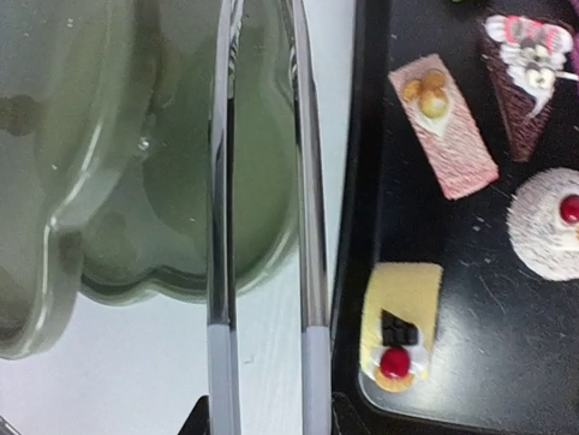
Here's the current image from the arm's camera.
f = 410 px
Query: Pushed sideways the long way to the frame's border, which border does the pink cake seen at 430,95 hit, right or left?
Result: left
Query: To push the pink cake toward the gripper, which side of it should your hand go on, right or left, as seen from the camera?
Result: right
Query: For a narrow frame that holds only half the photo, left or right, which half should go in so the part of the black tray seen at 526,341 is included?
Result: right
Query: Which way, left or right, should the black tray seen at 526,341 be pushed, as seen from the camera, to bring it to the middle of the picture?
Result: left
